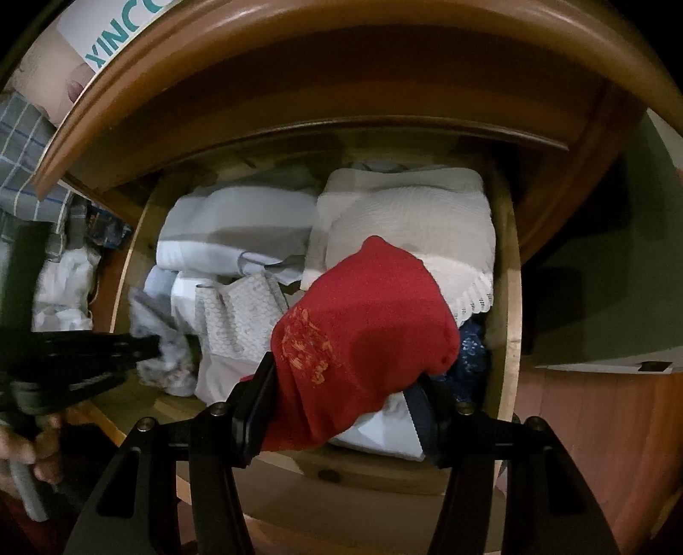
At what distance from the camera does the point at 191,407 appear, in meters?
0.205m
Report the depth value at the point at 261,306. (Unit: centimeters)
20.0cm
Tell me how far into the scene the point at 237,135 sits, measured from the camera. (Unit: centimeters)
12.0cm
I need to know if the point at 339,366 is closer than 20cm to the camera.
yes
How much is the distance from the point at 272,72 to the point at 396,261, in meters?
0.096m
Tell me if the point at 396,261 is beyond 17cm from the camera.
no
